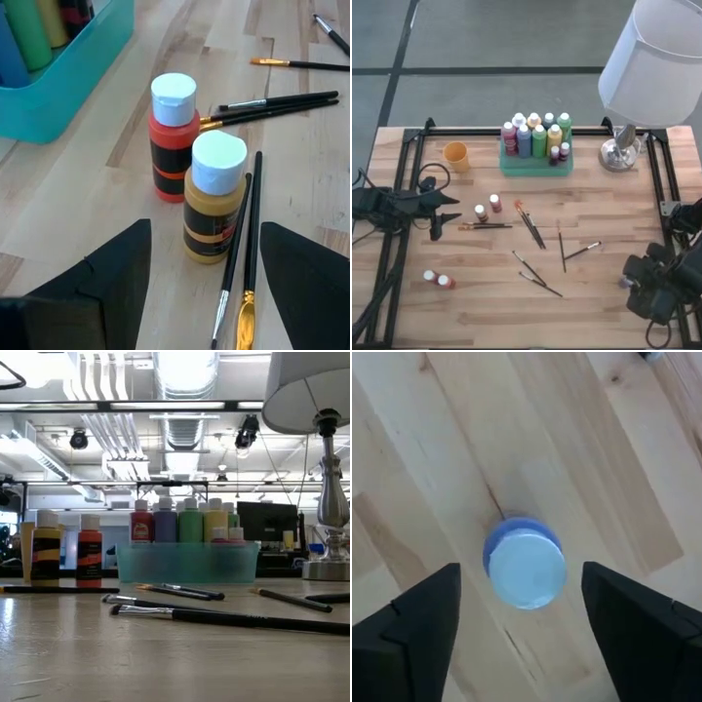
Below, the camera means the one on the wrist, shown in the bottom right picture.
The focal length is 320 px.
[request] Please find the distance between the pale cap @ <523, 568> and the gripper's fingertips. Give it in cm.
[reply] 0.4
